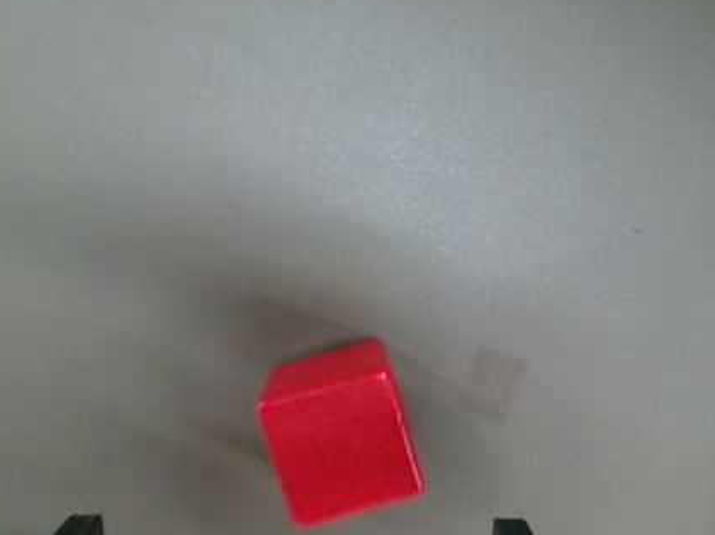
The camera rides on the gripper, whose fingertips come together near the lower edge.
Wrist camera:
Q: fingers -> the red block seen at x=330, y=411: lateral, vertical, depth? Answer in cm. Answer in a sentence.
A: The hand-frame displacement from the fingertips to the red block seen at x=330, y=411 is 0.6 centimetres right, 1.3 centimetres up and 6.4 centimetres forward.
